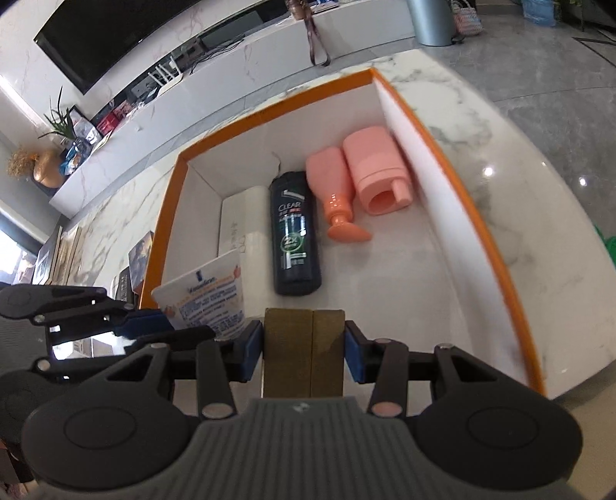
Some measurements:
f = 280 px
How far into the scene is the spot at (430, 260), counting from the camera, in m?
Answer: 0.235
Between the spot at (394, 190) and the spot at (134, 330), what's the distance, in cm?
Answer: 22.9
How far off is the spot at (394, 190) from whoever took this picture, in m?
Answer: 0.237
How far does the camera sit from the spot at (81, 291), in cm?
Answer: 14.7
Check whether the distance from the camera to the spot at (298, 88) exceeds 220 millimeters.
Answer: Yes
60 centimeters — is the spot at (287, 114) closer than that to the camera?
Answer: Yes
